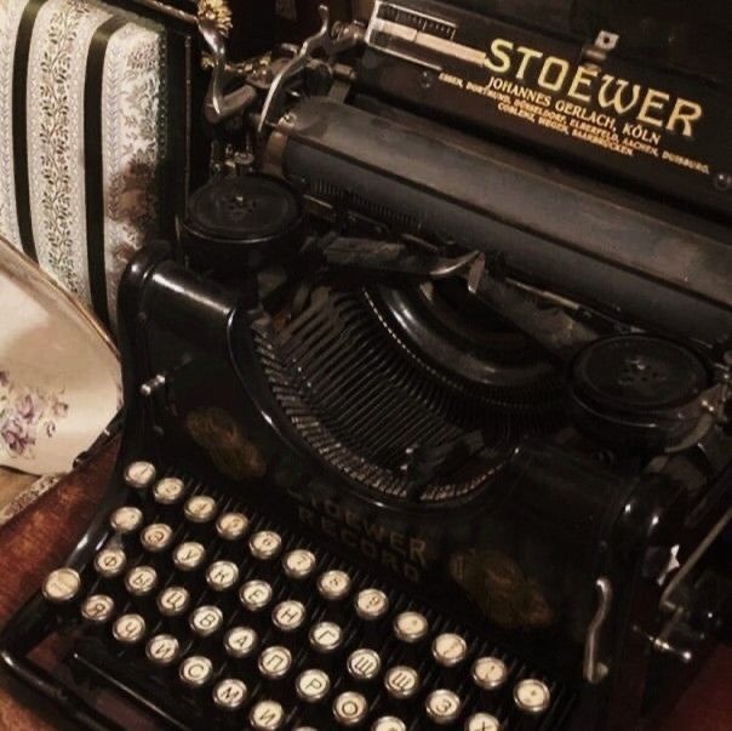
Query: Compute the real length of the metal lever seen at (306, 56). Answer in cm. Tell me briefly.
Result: In real life, the metal lever seen at (306, 56) is about 7 centimetres long.
